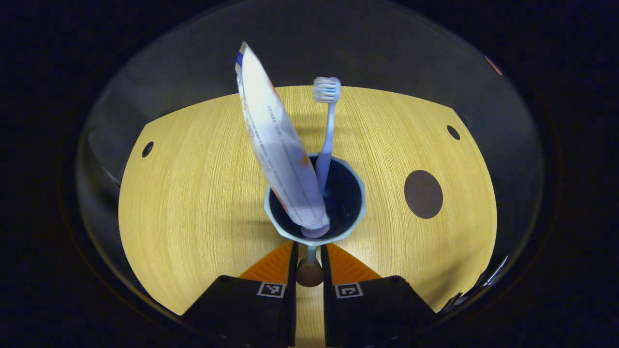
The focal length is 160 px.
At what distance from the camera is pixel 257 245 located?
8.08 inches

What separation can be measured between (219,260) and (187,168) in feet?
0.698

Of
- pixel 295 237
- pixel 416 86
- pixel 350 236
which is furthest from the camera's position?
pixel 416 86

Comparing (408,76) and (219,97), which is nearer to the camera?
(408,76)

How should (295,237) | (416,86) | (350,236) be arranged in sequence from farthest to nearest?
(416,86) → (350,236) → (295,237)

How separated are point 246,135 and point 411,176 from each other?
332 mm

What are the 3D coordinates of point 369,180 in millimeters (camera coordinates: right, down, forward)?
(101, 5, 245)

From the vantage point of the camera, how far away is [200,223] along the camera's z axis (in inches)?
8.30

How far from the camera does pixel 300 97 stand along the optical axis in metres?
0.312

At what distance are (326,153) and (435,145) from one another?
1.135ft

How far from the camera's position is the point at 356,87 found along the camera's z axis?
320 mm

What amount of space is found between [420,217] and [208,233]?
0.376 m

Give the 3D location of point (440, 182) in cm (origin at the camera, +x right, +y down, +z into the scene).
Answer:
(28.3, 1.2, 24.4)

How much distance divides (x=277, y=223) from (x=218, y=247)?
17.7 cm

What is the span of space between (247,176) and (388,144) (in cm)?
27.1

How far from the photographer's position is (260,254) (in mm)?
200

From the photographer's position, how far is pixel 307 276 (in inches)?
4.13

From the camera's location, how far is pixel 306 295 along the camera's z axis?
17.5cm

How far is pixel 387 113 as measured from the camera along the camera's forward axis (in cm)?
30.4

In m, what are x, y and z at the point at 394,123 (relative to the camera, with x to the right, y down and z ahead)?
(0.195, -0.138, 0.293)

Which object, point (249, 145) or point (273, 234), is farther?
point (249, 145)

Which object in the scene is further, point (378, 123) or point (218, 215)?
point (378, 123)

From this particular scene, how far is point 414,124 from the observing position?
297 mm
